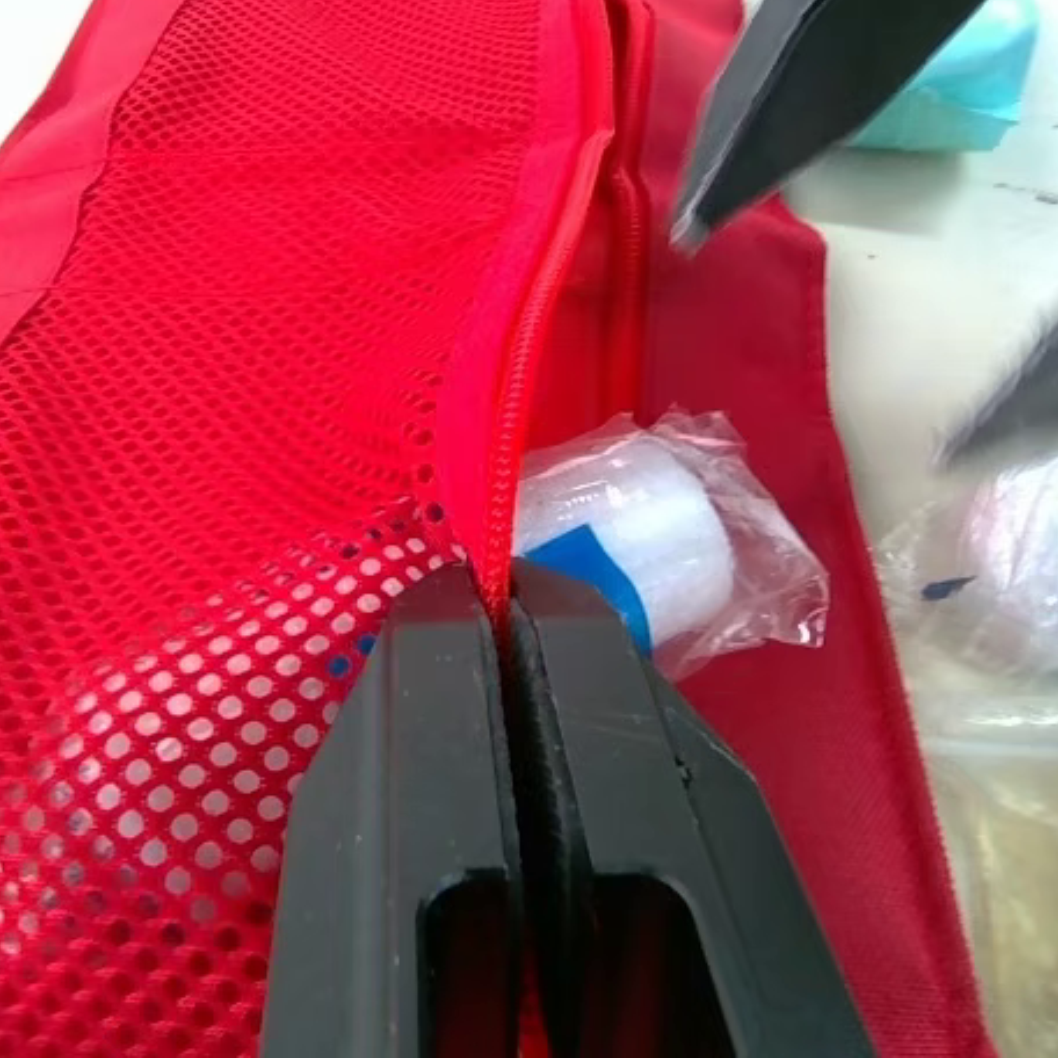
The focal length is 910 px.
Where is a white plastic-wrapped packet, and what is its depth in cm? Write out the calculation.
Position in the image: (655, 513)
Edges: (588, 434), (727, 651)
Size in the image = √((727 − 588)² + (651 − 434)²) = 258 px
Actual size ≈ 3.6 cm
Depth = focal length × actual size / size in the image = 910 × 3.6 / 258 = 12.7 cm
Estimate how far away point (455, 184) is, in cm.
16.3
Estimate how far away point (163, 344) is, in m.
0.14
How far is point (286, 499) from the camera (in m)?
0.12
